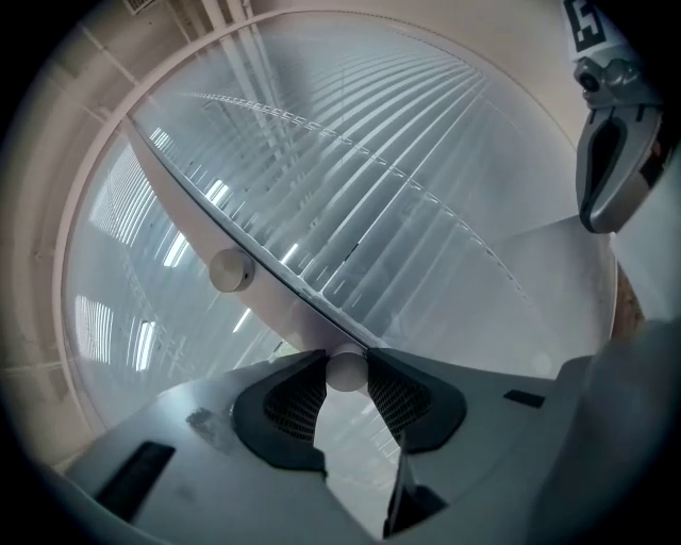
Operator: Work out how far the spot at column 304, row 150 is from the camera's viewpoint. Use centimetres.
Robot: 14.8 centimetres
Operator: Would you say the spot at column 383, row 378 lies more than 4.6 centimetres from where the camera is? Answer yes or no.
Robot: Yes
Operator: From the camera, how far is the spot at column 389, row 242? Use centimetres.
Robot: 13.9 centimetres
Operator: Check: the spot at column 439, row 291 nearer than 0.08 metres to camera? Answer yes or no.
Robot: No
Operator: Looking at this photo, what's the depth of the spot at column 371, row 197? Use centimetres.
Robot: 14.3 centimetres
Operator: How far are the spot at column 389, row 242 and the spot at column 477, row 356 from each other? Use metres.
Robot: 0.156 metres
